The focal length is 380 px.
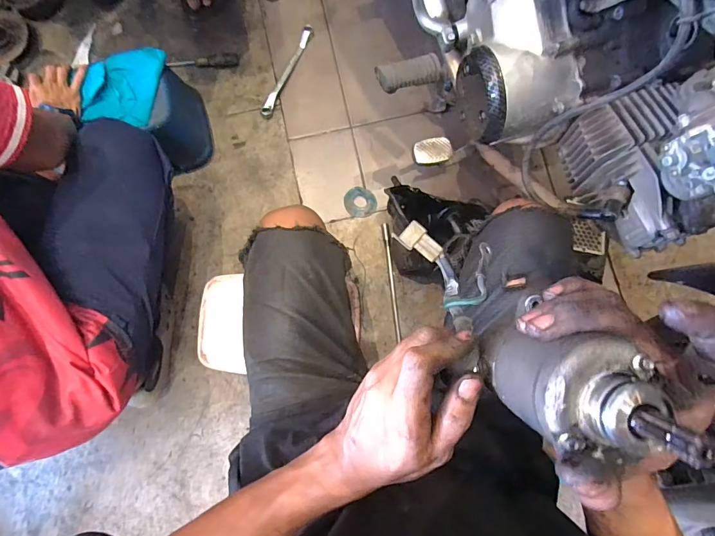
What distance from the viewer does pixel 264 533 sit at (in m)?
0.285

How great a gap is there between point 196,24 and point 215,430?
0.932m

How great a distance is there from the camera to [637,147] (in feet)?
1.456

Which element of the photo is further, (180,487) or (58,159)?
(180,487)

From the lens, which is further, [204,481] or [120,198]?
[204,481]

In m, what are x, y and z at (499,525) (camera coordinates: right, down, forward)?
(0.107, 0.194, 0.287)

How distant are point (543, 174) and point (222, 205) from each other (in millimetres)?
731

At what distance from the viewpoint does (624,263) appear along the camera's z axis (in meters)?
0.822

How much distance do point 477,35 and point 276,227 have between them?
0.389 metres

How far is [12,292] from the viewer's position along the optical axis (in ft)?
1.490

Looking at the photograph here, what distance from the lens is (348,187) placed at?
0.862 metres

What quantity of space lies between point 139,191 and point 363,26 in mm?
679

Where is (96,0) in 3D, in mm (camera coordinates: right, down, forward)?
(-627, -643, 914)

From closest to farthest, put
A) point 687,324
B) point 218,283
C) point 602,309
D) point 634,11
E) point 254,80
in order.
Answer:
1. point 687,324
2. point 602,309
3. point 634,11
4. point 218,283
5. point 254,80

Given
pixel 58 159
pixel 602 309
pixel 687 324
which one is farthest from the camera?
pixel 58 159

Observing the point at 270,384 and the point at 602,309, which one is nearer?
the point at 602,309

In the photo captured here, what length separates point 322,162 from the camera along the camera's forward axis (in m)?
0.874

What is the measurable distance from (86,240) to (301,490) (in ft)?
1.442

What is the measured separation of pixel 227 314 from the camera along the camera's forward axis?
2.231 feet

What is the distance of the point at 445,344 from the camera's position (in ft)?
0.761

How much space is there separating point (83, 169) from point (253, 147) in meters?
0.379

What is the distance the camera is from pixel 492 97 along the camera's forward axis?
1.598 feet

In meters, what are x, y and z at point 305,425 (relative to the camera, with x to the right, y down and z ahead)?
(-0.065, 0.196, 0.474)
